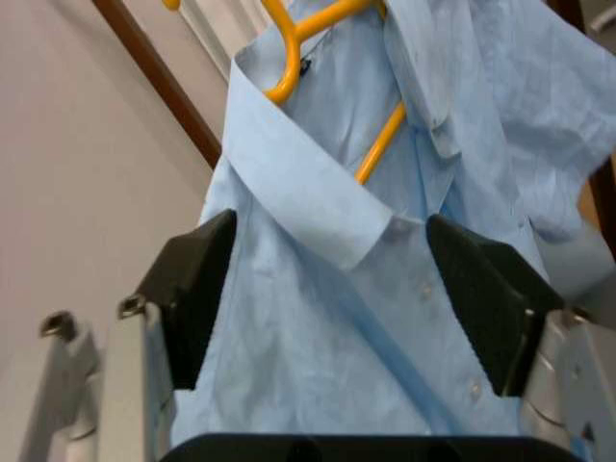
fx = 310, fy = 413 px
[request] If I'm looking through this camera, how far away is the spot at pixel (119, 289)?
1) 5.7 cm 2) 12.3 cm 3) 56.6 cm 4) 26.4 cm
[reply] 3
